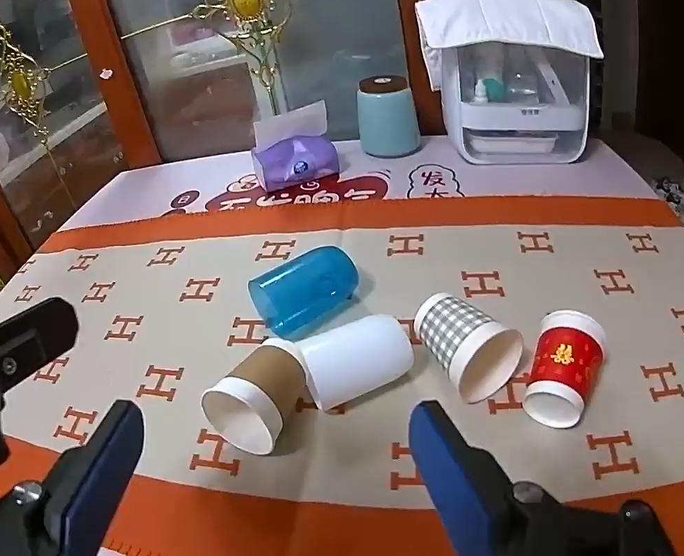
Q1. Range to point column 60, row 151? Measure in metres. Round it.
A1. Depth: 1.00m.

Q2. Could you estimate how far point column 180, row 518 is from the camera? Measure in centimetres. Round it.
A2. Roughly 29cm from the viewpoint.

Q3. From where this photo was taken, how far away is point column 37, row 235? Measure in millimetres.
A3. Close to 1296mm.

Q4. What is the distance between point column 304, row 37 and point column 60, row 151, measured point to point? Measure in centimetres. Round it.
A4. Just about 79cm.

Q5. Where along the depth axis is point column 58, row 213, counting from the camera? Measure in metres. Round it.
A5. Around 1.11m.

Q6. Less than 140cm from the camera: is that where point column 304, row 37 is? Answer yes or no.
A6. Yes.

